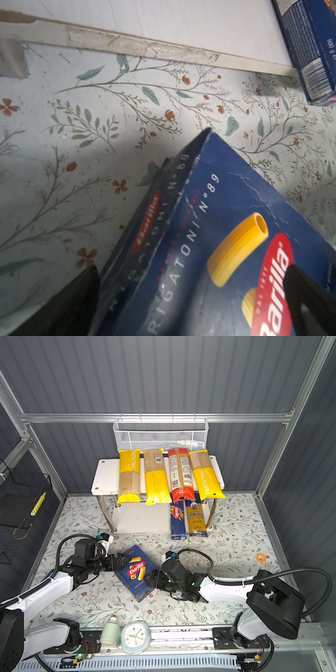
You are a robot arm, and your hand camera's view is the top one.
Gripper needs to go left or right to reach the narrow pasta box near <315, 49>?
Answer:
right
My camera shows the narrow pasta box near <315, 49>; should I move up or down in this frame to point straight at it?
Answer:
up
